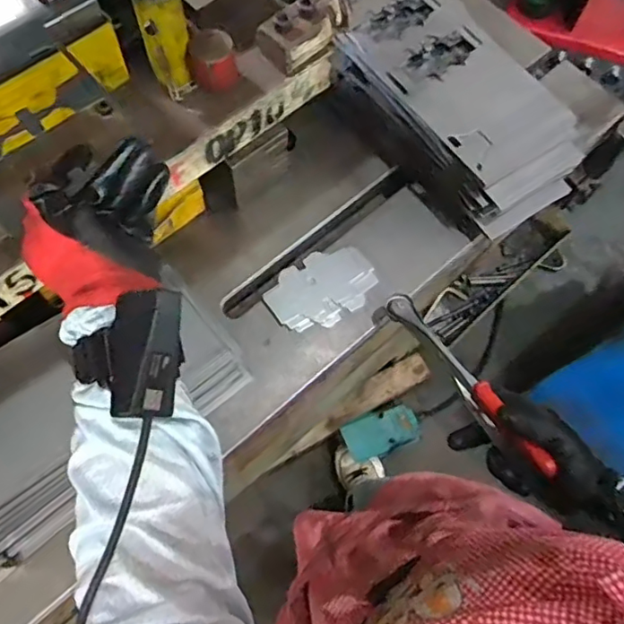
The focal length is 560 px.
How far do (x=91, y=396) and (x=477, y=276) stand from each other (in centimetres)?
72.5

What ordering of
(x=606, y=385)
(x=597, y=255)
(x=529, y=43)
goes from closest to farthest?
1. (x=529, y=43)
2. (x=606, y=385)
3. (x=597, y=255)

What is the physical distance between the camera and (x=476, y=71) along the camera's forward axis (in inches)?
23.89

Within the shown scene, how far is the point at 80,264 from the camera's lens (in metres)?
0.335

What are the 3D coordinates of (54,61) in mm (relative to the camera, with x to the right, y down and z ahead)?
(-216, -210, 471)

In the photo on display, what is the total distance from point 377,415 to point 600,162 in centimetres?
78.7

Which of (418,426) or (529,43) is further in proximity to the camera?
(418,426)

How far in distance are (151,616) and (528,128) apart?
1.881 feet

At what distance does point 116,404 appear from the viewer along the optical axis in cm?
30.1

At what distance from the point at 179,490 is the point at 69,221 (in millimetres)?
175

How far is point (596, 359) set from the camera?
1.137m

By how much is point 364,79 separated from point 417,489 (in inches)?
20.07

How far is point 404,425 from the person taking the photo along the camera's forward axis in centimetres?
136.6

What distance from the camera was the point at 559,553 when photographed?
28.1cm

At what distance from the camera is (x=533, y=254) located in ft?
3.042

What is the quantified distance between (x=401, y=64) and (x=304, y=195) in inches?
7.29

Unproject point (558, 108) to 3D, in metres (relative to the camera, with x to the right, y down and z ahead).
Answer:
(0.269, -0.222, 0.612)

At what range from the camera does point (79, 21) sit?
0.467m

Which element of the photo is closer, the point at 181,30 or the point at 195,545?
the point at 195,545

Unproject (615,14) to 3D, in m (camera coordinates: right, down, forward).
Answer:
(0.594, -0.581, 1.097)

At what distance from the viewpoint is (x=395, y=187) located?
0.697m

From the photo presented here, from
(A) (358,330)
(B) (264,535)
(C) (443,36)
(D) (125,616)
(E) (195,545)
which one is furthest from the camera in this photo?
(B) (264,535)
